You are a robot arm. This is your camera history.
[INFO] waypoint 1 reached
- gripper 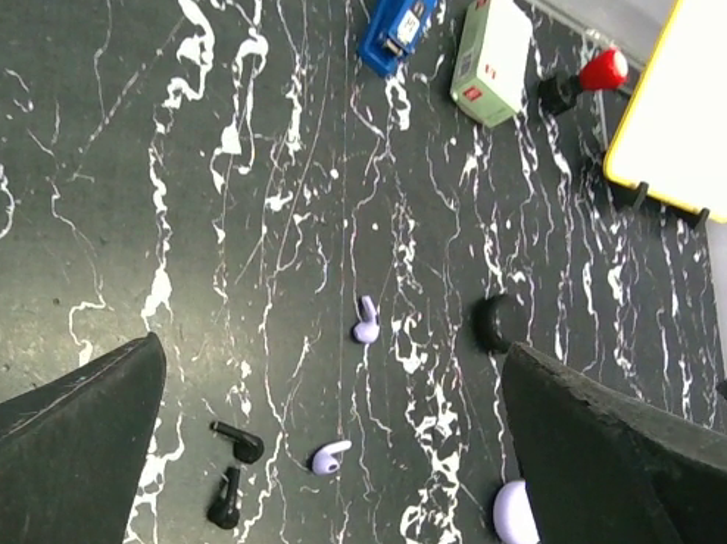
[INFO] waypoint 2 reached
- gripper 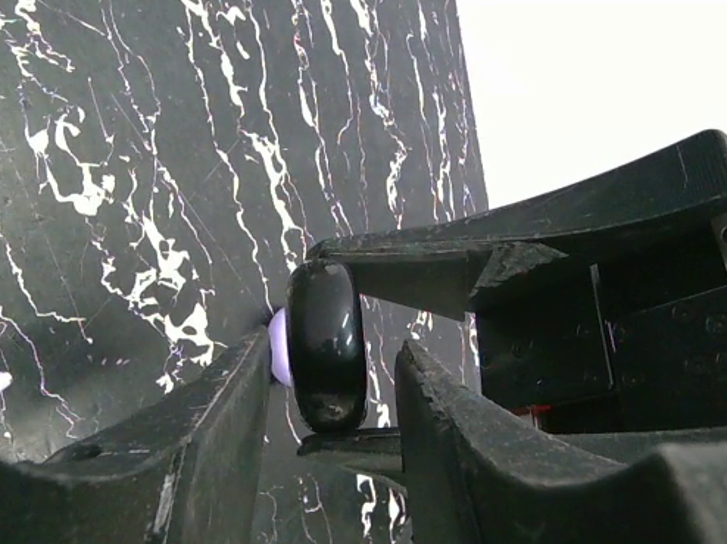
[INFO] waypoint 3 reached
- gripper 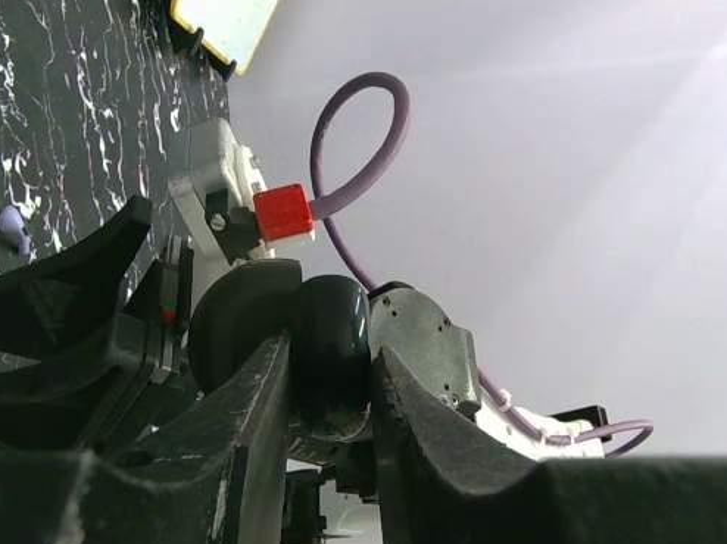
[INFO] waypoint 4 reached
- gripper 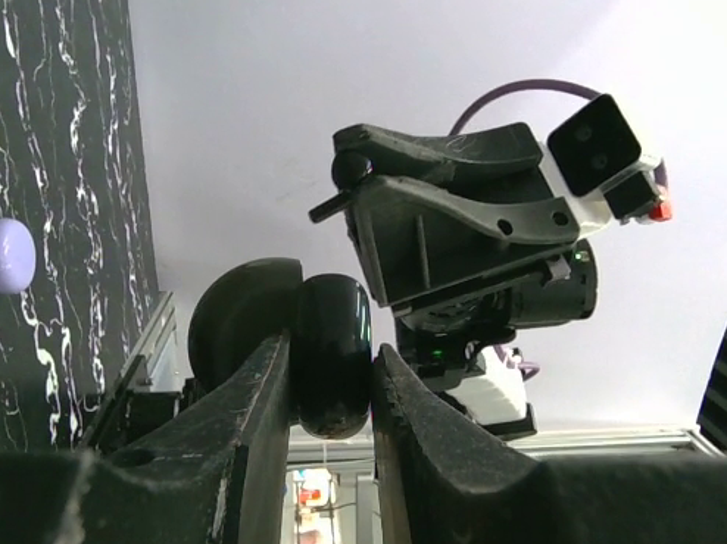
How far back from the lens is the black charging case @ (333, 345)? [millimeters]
137
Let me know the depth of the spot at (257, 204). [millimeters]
841
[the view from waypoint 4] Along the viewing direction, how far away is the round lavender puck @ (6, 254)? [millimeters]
350
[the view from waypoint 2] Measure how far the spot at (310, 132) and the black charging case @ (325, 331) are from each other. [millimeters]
274
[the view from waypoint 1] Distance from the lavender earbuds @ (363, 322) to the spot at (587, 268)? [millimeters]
300
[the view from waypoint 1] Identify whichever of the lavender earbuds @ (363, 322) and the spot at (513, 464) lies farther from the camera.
spot at (513, 464)
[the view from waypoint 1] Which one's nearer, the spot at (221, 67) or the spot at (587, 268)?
spot at (221, 67)
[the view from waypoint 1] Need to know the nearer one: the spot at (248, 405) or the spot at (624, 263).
spot at (248, 405)
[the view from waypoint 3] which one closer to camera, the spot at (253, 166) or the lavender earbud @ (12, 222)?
spot at (253, 166)
